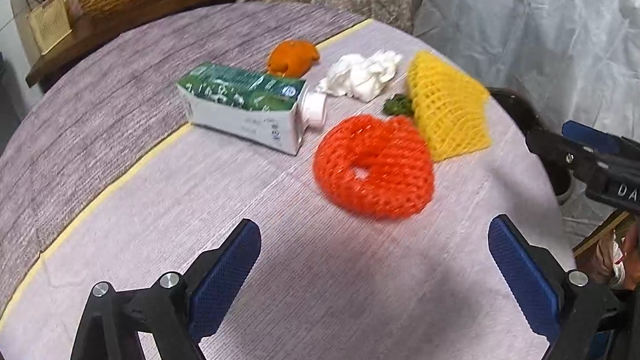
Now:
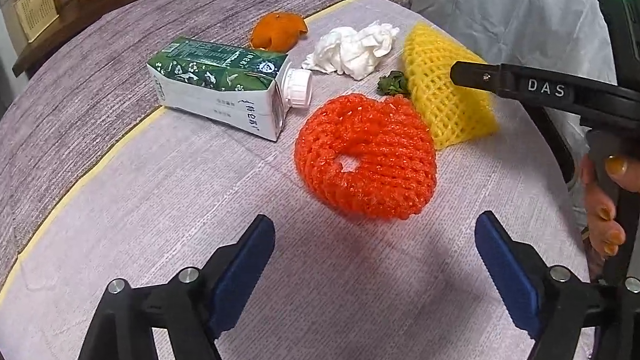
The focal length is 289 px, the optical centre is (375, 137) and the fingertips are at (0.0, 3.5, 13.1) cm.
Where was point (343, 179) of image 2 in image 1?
[356, 184]
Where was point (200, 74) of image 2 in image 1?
[229, 95]
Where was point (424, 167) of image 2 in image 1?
[423, 174]
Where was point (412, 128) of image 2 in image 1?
[413, 142]
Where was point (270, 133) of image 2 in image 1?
[291, 148]
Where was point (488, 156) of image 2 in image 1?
[481, 167]
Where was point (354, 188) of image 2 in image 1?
[365, 190]
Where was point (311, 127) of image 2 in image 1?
[329, 142]
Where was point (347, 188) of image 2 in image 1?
[360, 191]
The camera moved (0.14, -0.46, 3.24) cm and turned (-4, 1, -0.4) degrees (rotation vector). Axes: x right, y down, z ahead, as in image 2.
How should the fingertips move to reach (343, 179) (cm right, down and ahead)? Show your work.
Match in image 1: (356, 184)
Lens distortion: small
Without the rotation = (356, 184) rotated by (4, -1, 0.4) degrees = (351, 163)
Shift in y = 163 - 179 = -16 px
Pixels from centre = 163 - 137 = 26 px
Depth = (focal length × move down - pixels from centre × move ahead) / shift = (289 × (-0.46) - 26 × 3.24) / (-16) = (-132.94 - 84.24) / (-16) = -217.18 / (-16) = 13.6 cm
Right of the camera = (x - centre x) × depth / focal length = (343 - 375) × 13.6 / 289 = -1.5 cm
Down from the camera = (y - centre y) × depth / focal length = (179 - 137) × 13.6 / 289 = 2.0 cm
From the fingertips = (right, down, depth) - fingertips = (-1.5, 2.0, 13.6) - (0.0, 3.5, 13.1) = (-1.5, -1.5, 0.5) cm
Between the fingers? maybe
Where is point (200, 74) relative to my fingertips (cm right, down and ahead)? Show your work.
Match in image 1: (229, 95)
Lens distortion: too large to triangulate
Estimated depth ≈ 16.4 cm
Right of the camera ≈ -11.6 cm
Down from the camera ≈ -4.2 cm
From the fingertips = (right, down, depth) - fingertips = (-11.6, -4.2, 16.4) - (0.0, 3.5, 13.1) = (-11.6, -7.7, 3.3) cm
Between the fingers? no
